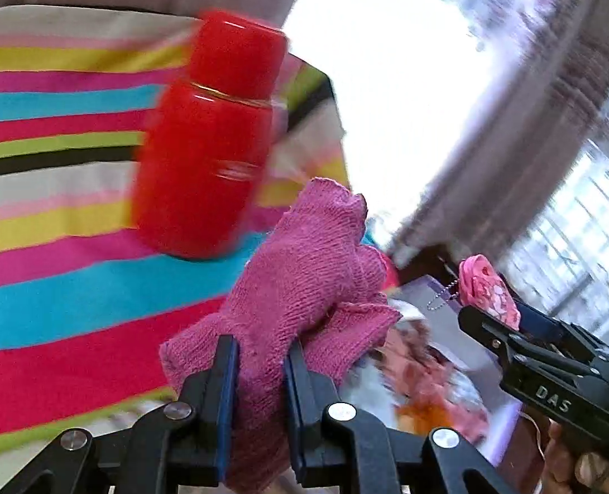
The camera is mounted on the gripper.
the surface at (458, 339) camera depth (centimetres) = 47.3
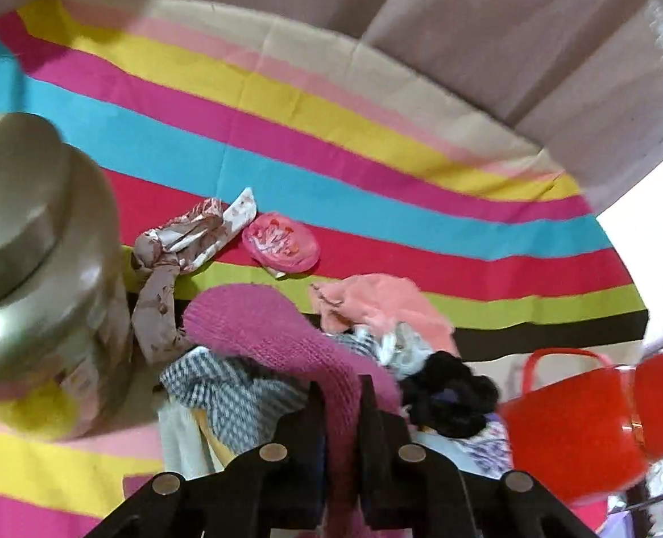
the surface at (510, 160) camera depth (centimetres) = 48.7
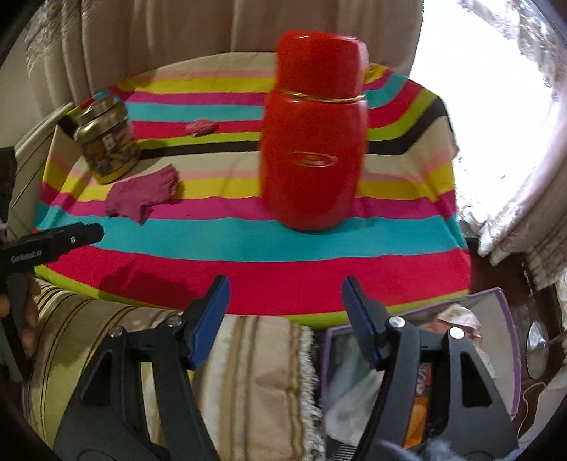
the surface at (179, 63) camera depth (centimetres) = 46.2
